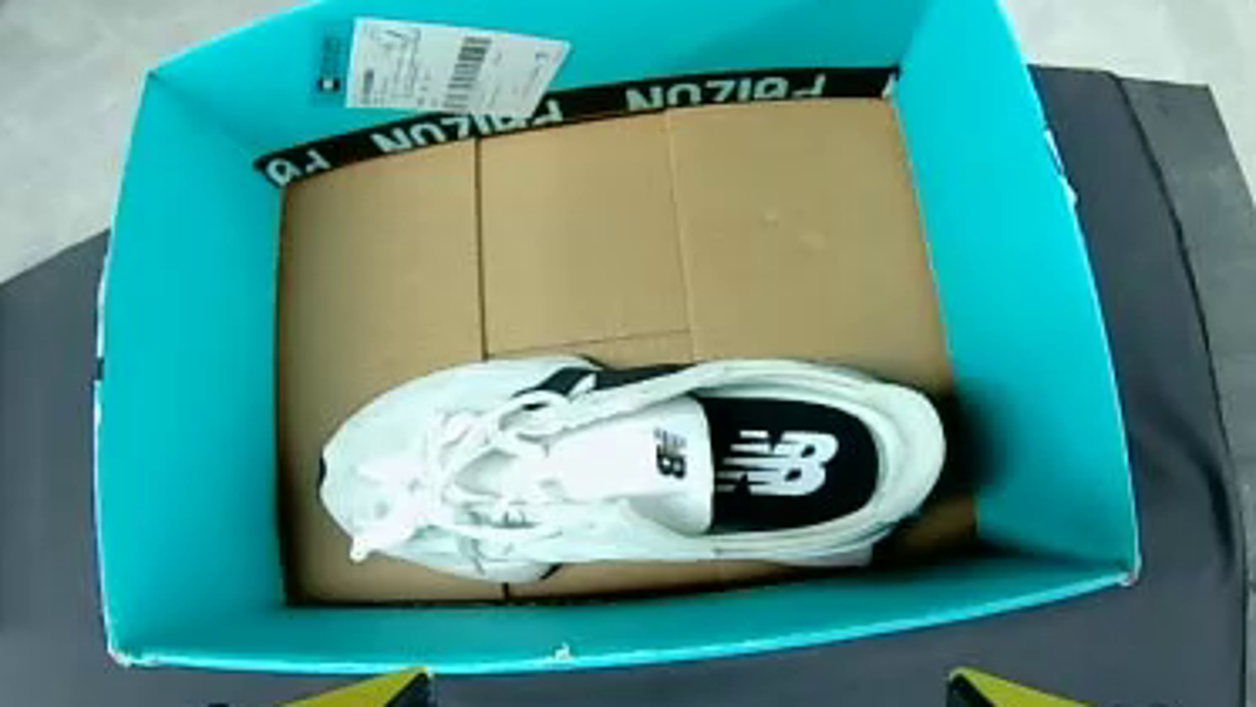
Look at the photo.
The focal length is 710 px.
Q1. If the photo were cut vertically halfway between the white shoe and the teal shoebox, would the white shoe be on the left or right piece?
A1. left

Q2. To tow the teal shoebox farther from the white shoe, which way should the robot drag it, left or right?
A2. right

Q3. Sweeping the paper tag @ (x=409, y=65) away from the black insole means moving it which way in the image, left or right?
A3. left

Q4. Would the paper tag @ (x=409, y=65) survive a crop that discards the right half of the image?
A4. yes

